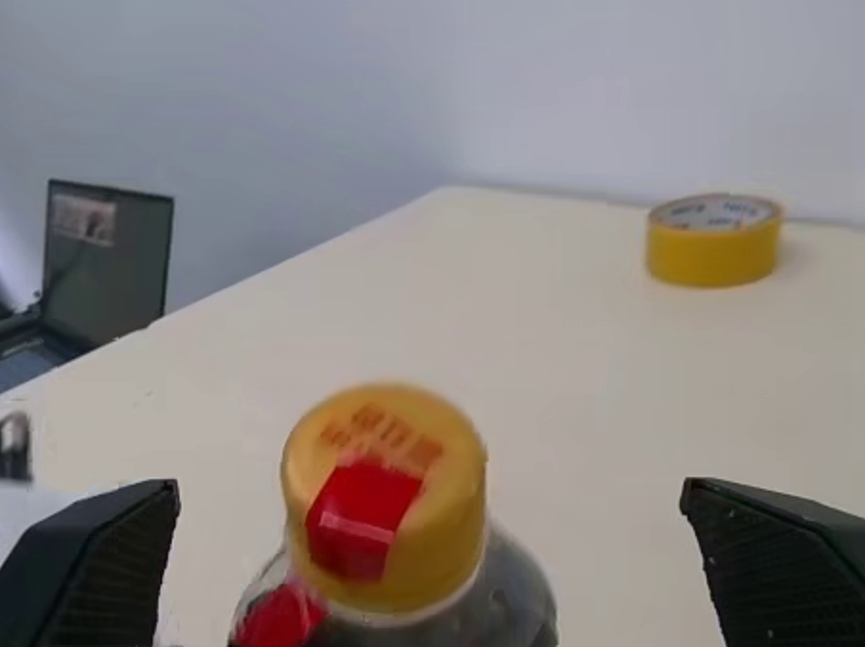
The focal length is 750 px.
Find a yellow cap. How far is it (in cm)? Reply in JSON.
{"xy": [411, 449], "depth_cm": 10.7}
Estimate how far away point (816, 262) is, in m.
0.528
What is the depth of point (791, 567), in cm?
8.0
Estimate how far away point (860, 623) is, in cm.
6.9
